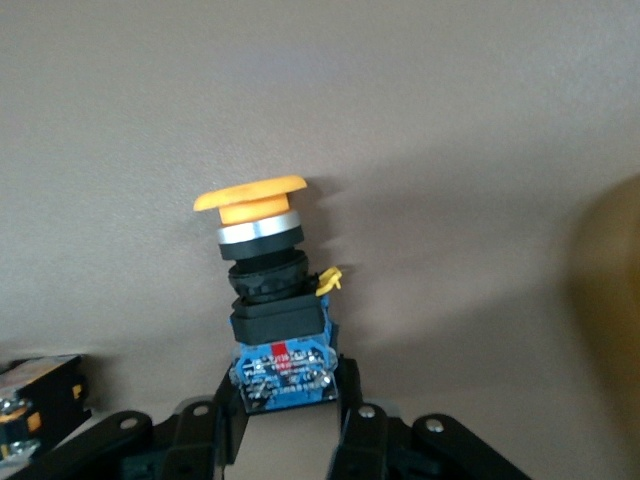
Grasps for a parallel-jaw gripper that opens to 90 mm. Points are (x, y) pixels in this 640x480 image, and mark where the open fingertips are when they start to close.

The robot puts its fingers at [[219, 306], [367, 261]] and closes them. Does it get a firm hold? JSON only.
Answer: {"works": true}

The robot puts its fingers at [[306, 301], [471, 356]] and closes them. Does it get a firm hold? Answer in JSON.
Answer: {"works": false, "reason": "finger_hits_object"}

